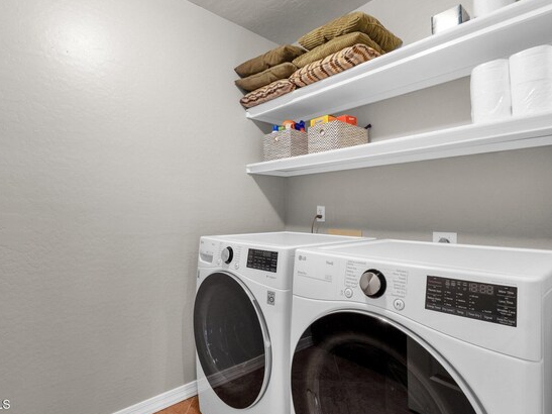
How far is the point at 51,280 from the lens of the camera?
1215 mm

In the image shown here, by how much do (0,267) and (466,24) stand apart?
196 centimetres

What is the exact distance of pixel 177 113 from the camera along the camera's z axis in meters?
1.62

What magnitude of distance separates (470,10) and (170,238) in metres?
1.79

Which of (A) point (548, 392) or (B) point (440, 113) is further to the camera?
(B) point (440, 113)

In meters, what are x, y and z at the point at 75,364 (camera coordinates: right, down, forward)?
(-0.89, 0.70, 1.27)

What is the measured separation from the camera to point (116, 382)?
4.52 ft

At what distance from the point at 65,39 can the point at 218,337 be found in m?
1.48

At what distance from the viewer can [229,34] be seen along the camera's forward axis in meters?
1.86

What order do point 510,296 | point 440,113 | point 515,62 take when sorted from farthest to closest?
point 440,113, point 515,62, point 510,296

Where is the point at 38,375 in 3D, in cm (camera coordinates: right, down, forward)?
(-99, 70, 117)

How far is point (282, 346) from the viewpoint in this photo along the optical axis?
1.02m

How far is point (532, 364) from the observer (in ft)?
1.81

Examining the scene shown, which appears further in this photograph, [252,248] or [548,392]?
[252,248]

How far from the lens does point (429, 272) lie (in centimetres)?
69

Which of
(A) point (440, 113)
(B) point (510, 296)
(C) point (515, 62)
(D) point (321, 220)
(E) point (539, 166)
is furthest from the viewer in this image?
(D) point (321, 220)

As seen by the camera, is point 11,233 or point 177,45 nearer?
point 11,233

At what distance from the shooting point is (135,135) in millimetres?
1467

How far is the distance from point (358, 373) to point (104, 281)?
117cm

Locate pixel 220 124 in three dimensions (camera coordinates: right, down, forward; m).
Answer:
(-0.35, -0.50, 1.81)

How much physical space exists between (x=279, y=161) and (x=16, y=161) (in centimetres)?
121

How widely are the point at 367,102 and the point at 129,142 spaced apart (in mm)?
1293

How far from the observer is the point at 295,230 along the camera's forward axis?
212cm
